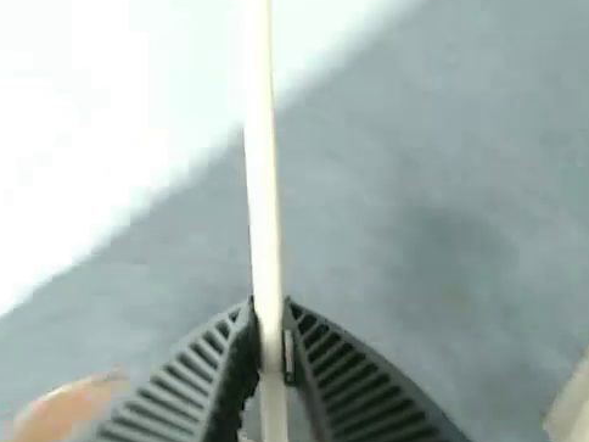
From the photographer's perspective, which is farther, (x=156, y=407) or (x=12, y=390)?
(x=12, y=390)

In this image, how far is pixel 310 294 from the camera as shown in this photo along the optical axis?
364mm

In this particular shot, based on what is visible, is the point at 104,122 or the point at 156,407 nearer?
the point at 156,407

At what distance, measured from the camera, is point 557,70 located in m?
0.38

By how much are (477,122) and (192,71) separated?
21.8 centimetres

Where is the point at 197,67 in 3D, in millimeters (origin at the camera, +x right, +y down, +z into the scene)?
(-76, -120, 433)

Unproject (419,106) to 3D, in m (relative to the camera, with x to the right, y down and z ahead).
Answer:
(0.088, -0.080, 0.388)

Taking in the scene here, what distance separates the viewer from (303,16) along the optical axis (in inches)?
16.73

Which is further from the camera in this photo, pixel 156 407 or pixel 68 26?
pixel 68 26

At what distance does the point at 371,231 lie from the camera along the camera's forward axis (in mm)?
368

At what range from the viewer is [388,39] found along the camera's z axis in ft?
1.34

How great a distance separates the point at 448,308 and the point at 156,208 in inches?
8.50

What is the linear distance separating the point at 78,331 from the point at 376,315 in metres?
0.21

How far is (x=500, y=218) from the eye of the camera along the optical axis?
354 millimetres

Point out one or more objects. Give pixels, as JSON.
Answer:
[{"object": "single wooden chopstick", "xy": [259, 116]}]

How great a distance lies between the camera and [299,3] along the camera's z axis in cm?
42.9

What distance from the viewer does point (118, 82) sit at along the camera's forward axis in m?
0.44

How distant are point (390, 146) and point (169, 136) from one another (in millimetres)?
166
